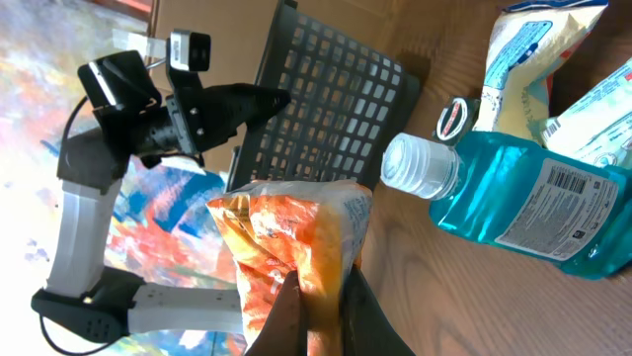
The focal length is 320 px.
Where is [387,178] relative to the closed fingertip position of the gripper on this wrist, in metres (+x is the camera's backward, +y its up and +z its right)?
(-0.087, 0.034, 0.042)

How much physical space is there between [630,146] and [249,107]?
317mm

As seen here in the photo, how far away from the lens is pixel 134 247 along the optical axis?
43.58 inches

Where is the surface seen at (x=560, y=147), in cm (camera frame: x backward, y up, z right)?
(-24.1, 2.2, 18.8)

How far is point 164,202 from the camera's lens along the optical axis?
1.055 metres

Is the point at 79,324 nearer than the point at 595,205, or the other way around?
the point at 595,205

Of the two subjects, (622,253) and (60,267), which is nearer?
(622,253)

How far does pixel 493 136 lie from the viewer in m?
0.180

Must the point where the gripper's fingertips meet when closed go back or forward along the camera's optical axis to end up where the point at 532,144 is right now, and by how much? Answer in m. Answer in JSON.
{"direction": "forward", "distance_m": 0.084}

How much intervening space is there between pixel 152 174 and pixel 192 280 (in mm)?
426

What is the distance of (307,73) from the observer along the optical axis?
51.4 centimetres

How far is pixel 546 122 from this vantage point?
0.845 ft

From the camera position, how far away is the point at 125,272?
0.520 meters

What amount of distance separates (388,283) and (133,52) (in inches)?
18.13

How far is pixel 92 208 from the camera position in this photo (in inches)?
15.56

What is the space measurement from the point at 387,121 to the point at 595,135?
36.6cm

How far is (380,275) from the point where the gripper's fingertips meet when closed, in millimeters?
455

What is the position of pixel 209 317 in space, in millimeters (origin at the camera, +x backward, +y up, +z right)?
(-489, -217, -158)

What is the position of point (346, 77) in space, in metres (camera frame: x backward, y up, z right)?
(-0.529, 0.163, 0.055)

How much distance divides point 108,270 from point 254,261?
52.0cm

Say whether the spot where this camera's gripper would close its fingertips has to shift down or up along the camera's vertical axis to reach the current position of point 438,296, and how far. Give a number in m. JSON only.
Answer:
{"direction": "down", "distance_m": 0.104}

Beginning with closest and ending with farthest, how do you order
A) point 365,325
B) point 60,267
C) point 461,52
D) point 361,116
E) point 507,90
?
point 365,325 < point 507,90 < point 60,267 < point 461,52 < point 361,116

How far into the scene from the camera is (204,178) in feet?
3.400

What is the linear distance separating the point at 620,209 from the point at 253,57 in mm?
864

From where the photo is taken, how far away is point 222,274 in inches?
46.50

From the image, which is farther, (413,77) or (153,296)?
(413,77)

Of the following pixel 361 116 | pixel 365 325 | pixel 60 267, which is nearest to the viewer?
pixel 365 325
